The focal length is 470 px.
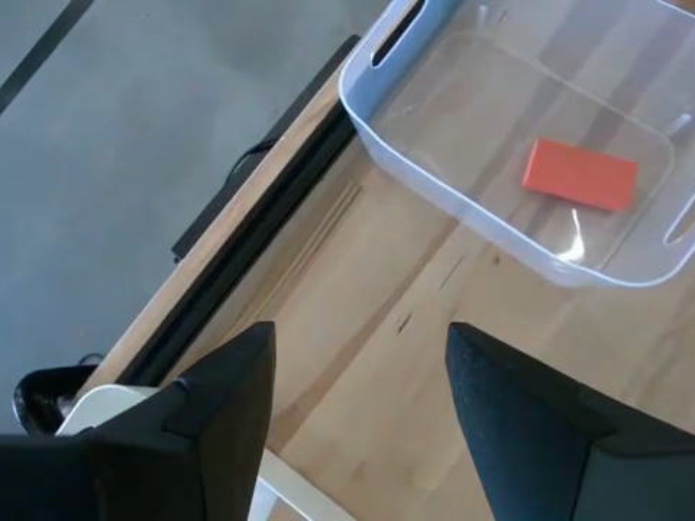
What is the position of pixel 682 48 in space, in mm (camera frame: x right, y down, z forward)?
(222, -141, 320)

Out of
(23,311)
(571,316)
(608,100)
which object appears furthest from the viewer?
(23,311)

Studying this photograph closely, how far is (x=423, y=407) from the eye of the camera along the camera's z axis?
299 millimetres

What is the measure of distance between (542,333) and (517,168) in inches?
4.32

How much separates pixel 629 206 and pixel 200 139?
1.269 metres

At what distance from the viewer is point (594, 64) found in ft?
1.067

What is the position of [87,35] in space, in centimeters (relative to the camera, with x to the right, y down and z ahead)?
(-85.2, -73.8, 149.1)

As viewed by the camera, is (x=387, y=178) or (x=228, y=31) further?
(x=228, y=31)

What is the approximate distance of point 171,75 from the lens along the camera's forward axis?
142.1 centimetres

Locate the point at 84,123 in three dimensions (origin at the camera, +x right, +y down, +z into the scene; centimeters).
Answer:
(-82.6, -43.0, 143.0)

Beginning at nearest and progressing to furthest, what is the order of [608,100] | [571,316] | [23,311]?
[571,316] → [608,100] → [23,311]

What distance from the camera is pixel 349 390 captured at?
30.7cm

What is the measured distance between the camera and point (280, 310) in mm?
323

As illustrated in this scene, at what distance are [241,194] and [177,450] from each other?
0.956 feet

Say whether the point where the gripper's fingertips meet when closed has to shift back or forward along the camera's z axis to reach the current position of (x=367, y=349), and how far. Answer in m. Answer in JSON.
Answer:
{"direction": "forward", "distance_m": 0.200}

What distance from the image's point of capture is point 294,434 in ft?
1.004

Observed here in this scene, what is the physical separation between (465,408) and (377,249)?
0.228 meters

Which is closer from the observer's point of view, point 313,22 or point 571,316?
point 571,316

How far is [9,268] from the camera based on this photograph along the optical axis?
1.371 meters

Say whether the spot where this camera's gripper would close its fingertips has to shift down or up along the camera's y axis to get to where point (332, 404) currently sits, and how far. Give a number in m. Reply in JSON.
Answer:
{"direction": "down", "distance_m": 0.074}

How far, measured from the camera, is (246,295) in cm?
32.7

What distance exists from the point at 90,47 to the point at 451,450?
1.699 metres

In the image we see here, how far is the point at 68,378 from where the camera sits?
329 millimetres

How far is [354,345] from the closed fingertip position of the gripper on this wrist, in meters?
0.205

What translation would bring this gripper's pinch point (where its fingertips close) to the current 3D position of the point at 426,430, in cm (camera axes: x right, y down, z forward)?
(4.4, 8.7, 18.6)

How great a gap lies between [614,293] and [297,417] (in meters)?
0.216

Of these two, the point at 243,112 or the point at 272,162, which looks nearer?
the point at 272,162
